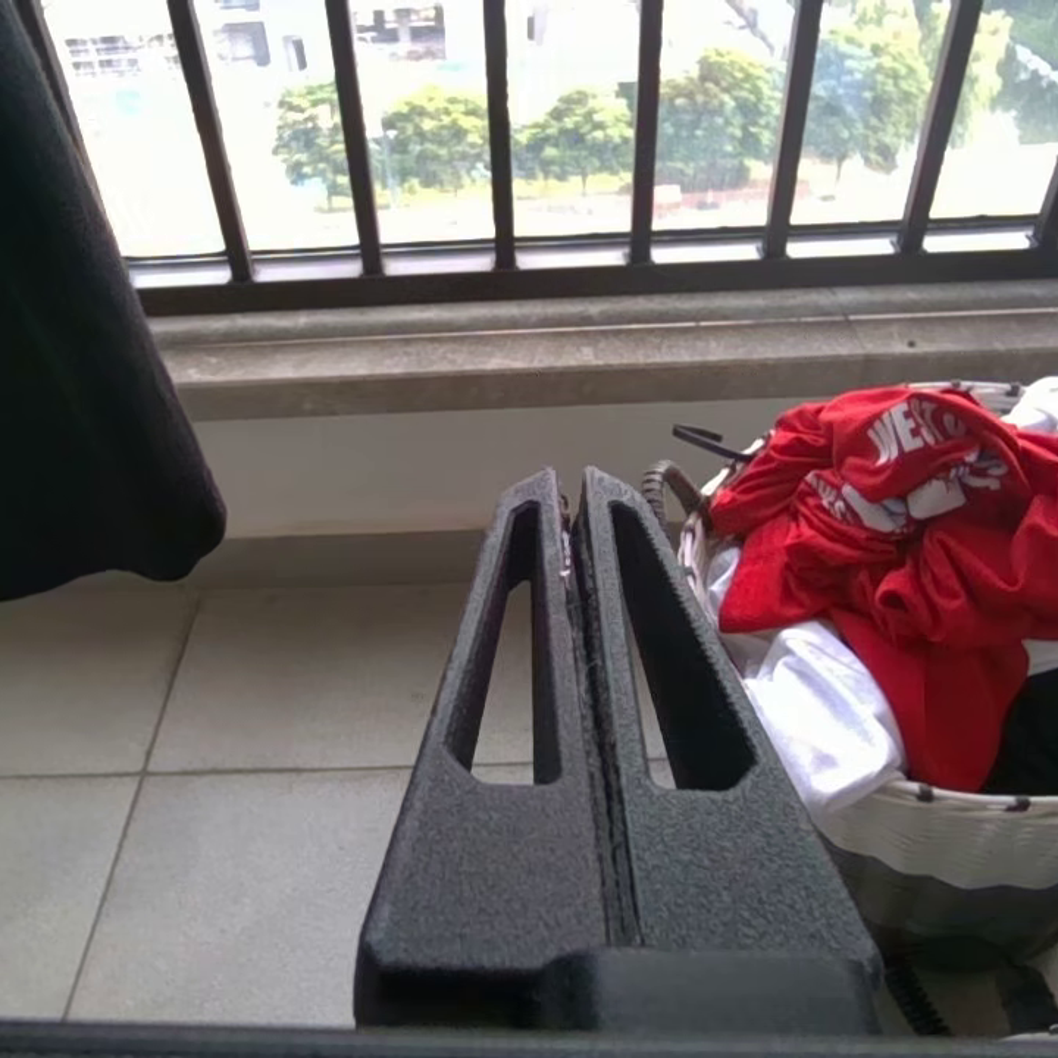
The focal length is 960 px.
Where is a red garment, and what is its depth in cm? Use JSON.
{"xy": [935, 526], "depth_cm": 50.6}
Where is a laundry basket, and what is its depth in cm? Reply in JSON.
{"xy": [982, 872], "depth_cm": 52.4}
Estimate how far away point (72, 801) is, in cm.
87.9
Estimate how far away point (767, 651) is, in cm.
54.4
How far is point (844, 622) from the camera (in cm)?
52.2
